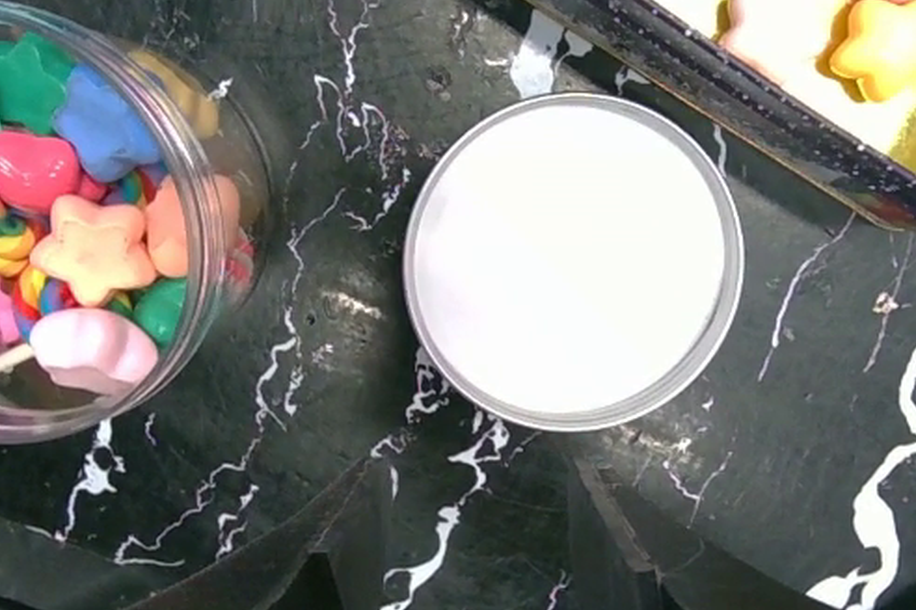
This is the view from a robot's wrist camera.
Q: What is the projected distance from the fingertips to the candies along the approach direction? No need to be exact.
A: 5 cm
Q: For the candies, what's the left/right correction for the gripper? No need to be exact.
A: Left by 9 cm
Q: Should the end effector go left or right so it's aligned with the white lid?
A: Right
